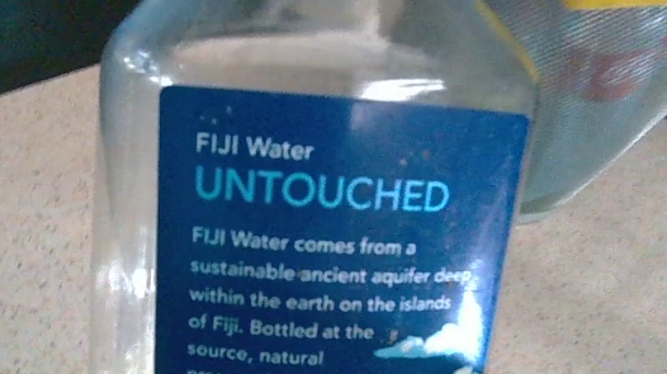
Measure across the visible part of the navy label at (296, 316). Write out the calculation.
Physical size ≈ 3.9 cm
Edge pixels: (158, 312), (491, 322)
Apparent size = sqrt((491 - 158)^2 + (322 - 312)^2) = 333 px
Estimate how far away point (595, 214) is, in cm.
48.2
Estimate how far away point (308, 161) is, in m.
0.049
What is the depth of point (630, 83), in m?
0.317
